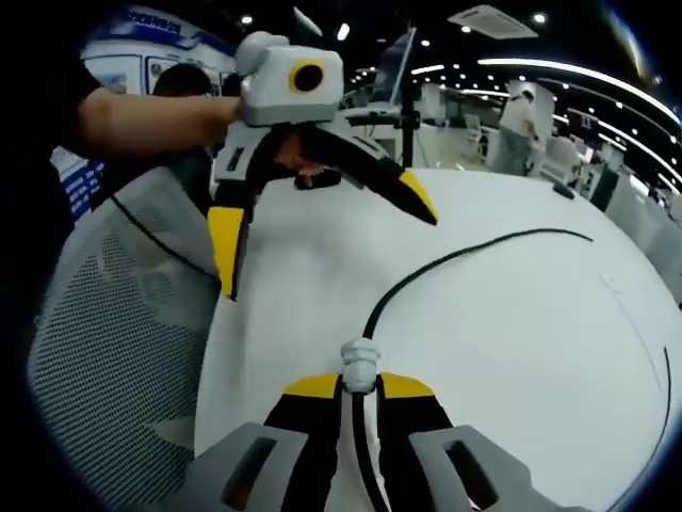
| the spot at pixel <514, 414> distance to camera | 10.7 cm |
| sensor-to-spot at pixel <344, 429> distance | 12.0 cm |
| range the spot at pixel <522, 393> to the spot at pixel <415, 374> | 9.8 cm |
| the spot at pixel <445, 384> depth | 13.9 cm |
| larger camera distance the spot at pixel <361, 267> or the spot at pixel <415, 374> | The spot at pixel <361, 267> |
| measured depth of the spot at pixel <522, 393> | 11.8 cm |
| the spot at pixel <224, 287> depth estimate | 9.9 cm |
